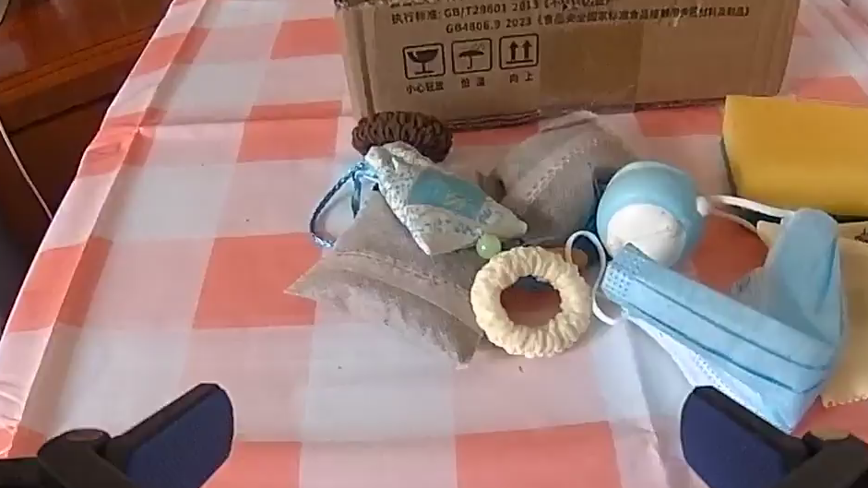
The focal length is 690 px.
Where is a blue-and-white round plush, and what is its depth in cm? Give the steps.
Pixel: (652, 206)
Opposite edges: (598, 204), (703, 220)
Size in the image = √((703 - 598)² + (220 - 204)²) = 106 px
Real size ≈ 4.4 cm
Distance = focal length × real size / size in the image = 690 × 4.4 / 106 = 28.6 cm
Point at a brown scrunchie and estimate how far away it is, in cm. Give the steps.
Pixel: (422, 131)
Opposite edges: (354, 128), (451, 140)
Size in the image = √((451 - 354)² + (140 - 128)²) = 98 px
Real size ≈ 4.7 cm
Distance = focal length × real size / size in the image = 690 × 4.7 / 98 = 33.1 cm
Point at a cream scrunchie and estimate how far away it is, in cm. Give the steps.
Pixel: (550, 339)
Opposite edges: (490, 260), (573, 344)
Size in the image = √((573 - 490)² + (344 - 260)²) = 118 px
Real size ≈ 4.5 cm
Distance = focal length × real size / size in the image = 690 × 4.5 / 118 = 26.3 cm
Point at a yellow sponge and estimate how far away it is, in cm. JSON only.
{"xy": [842, 160], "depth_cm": 29.4}
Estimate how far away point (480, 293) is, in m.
0.255
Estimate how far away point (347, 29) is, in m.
0.320
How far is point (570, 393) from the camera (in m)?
0.249
